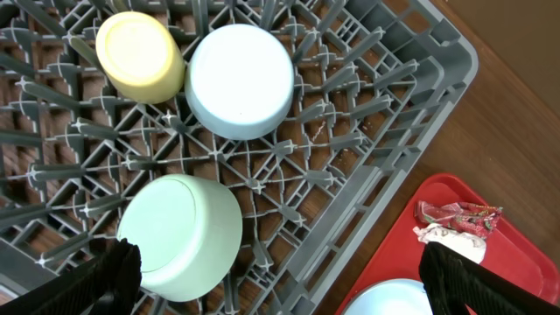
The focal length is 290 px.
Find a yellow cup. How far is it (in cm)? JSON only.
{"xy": [138, 53], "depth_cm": 22.0}
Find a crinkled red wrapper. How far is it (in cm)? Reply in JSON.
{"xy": [464, 217], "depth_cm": 40.4}
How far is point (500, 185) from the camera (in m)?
0.44
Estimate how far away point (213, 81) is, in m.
0.26
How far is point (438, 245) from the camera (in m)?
0.09
